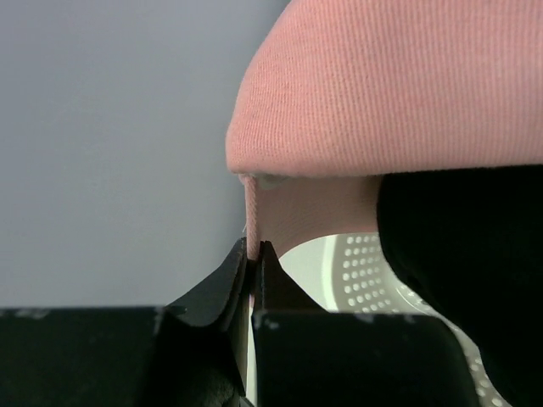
**What is the distance between the camera and the point at (x=98, y=289), in meters? Answer in a sentence.**
It's 0.376m away.

**What is the distance between the camera and the point at (x=98, y=203), in meters? Answer in a sentence.**
It's 0.345m away.

**What is the distance between the camera and the point at (x=179, y=285), in meters? Answer in a sentence.**
It's 0.459m away.

